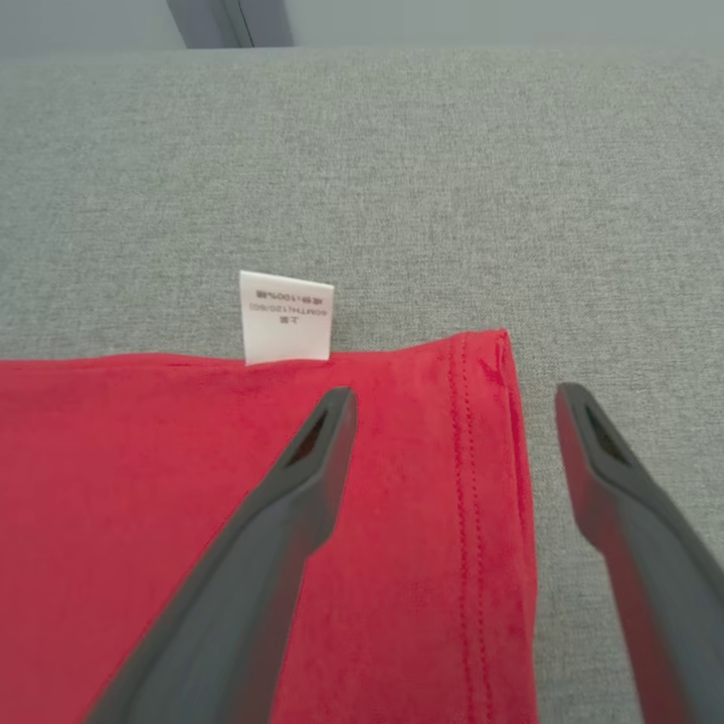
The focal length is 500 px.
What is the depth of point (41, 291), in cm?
17.5
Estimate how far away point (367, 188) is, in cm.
20.0
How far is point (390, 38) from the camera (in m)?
0.50
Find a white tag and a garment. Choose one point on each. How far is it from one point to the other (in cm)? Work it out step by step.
White tag: at (287, 305), depth ≈ 14.6 cm
Garment: at (18, 489), depth ≈ 14.8 cm
Difference across the image ≈ 9.9 cm
Depth difference = 14.8 − 14.6 = 0.2 cm
Straight-line distance = √(difference across the image² + depth difference²) = √(9.9² + 0.2²) = 9.9 cm
